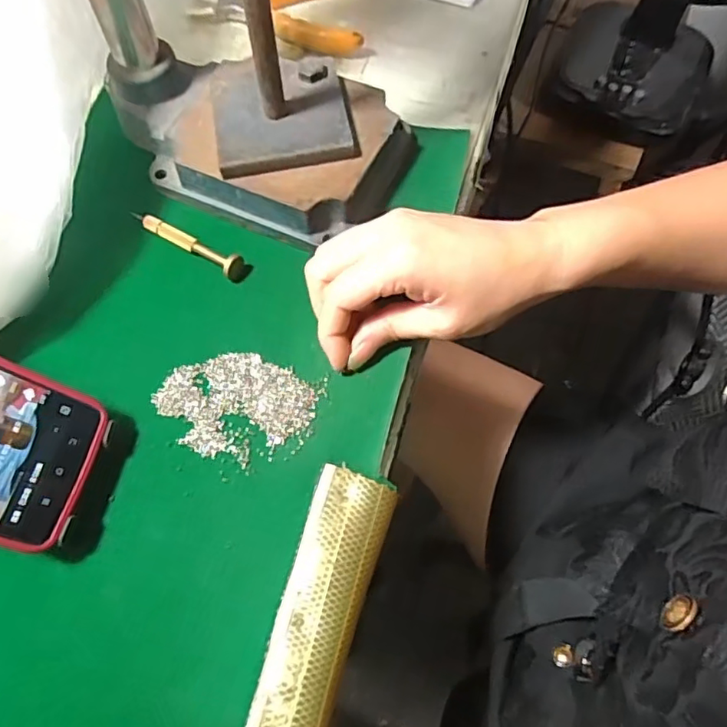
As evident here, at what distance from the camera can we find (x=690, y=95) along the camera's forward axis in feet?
2.733

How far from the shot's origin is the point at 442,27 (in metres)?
0.451

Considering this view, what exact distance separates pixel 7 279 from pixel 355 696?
0.845 m

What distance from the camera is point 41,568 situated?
27.5cm

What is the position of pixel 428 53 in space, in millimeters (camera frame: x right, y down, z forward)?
(47, -227, 442)

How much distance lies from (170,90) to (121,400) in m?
0.206

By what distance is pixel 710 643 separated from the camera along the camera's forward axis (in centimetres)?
17.7

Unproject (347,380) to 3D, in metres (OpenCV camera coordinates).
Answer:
(-0.010, 0.010, 0.318)

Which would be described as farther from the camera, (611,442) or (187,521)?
(611,442)

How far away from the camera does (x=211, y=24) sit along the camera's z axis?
0.452 metres

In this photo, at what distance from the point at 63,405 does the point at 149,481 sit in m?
0.058

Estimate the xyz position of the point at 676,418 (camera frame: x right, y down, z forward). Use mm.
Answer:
(437, 79, 825)

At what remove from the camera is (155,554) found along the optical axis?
0.914 feet

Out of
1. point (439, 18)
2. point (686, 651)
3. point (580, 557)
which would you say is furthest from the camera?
point (439, 18)

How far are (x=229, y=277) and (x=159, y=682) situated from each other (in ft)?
0.729

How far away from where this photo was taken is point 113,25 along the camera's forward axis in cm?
34.1

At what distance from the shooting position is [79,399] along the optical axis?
0.285m

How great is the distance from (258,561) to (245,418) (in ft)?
0.252

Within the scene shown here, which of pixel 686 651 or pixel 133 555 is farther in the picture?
pixel 133 555

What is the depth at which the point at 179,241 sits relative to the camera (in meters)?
0.357

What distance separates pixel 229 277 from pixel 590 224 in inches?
7.97

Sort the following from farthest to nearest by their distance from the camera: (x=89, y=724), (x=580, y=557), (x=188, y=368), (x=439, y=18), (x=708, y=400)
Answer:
(x=708, y=400), (x=439, y=18), (x=580, y=557), (x=188, y=368), (x=89, y=724)

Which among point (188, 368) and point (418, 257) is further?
point (188, 368)
